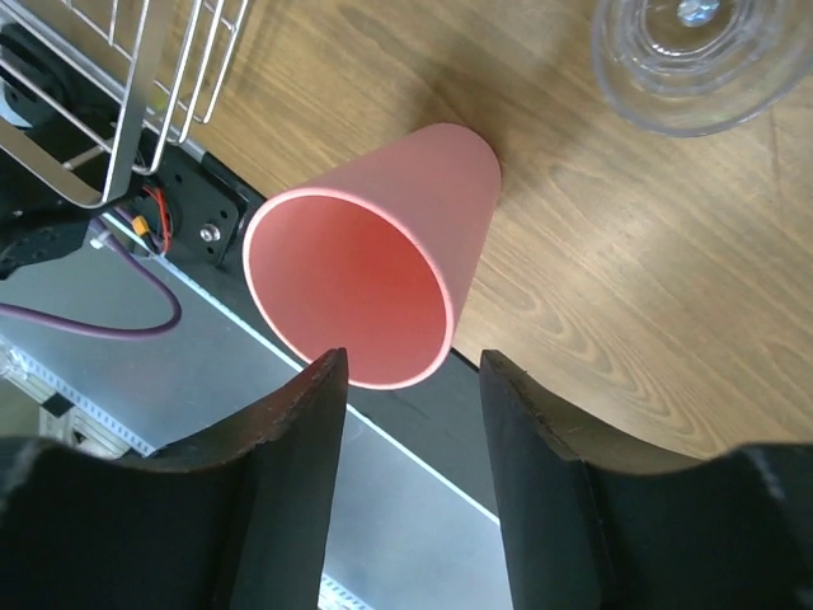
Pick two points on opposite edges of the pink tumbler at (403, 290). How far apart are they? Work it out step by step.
Real size ≈ 8.1 cm
Edge pixels: (345, 164), (439, 367)
Apparent size = √((439 - 345)² + (367 - 164)²) = 224 px
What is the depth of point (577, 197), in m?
0.25
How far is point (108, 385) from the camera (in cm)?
53.9
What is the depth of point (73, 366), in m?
0.55
